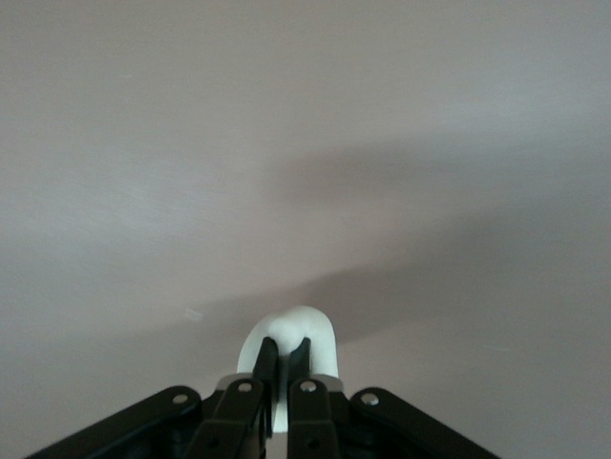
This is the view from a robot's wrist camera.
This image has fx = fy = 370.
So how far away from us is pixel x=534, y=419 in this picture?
24.4cm.

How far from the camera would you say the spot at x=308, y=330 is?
16.5cm.

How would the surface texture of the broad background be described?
Mostly smooth and plain

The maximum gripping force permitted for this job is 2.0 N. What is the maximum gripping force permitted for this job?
2.0 N

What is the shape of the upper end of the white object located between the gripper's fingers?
Rounded

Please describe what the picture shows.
A black two-fingered gripper is positioned at a smooth white object with a rounded end, against a plain greyish surface marked by soft shadows.

